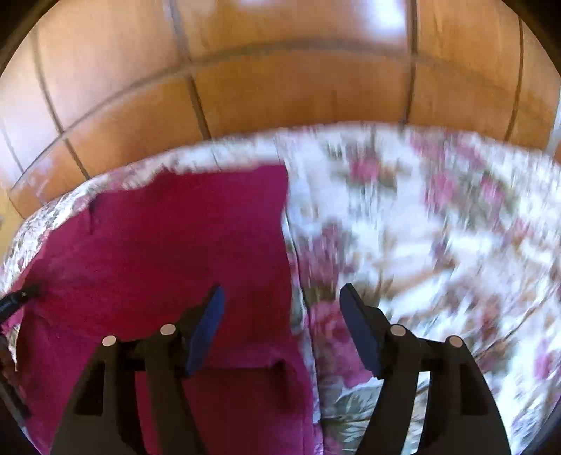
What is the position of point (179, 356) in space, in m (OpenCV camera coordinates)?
(-0.036, 0.044, 0.064)

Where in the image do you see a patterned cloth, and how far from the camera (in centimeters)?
(421, 217), 18.3 centimeters

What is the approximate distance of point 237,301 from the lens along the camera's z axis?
5.97 inches

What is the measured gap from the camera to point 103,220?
0.221 meters

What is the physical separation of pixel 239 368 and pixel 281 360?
28 mm

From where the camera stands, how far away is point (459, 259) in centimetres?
15.0

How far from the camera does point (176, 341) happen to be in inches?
2.70

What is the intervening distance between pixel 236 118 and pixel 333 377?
1.296 feet

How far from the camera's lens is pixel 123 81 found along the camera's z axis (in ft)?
0.806

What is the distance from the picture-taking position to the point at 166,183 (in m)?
0.234

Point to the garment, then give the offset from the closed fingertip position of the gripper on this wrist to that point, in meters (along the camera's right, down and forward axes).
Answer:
(168, 252), offset (-0.100, -0.020, 0.051)

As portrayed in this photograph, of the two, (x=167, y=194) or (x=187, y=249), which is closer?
(x=187, y=249)

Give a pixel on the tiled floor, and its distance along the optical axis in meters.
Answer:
(281,91), 0.308 meters

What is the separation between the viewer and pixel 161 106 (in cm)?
30.8

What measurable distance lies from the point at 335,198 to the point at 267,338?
0.470 feet

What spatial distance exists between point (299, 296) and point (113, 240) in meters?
0.211

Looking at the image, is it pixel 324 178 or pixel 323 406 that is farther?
pixel 324 178

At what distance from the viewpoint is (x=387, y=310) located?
0.138 meters

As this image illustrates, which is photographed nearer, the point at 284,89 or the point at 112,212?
the point at 112,212

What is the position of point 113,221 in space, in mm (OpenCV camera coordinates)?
(-205, -16, 214)
